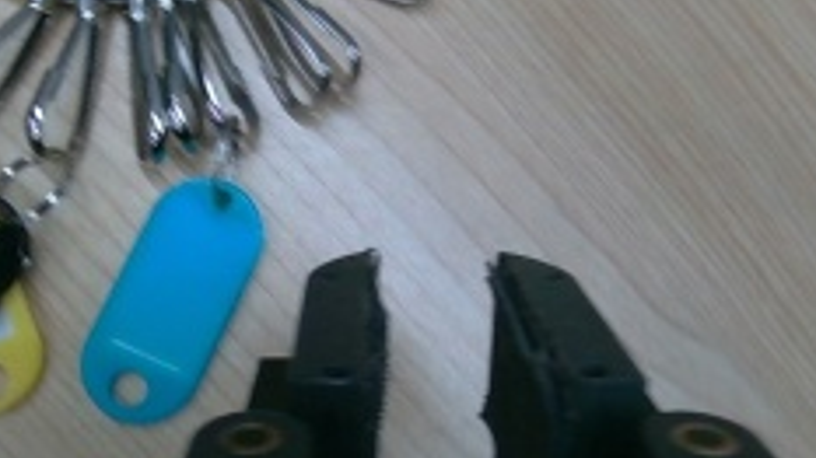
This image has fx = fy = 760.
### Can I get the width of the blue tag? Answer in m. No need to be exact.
0.02 m.

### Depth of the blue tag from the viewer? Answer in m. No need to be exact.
0.14 m.

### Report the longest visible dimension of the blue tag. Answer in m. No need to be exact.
0.05 m.

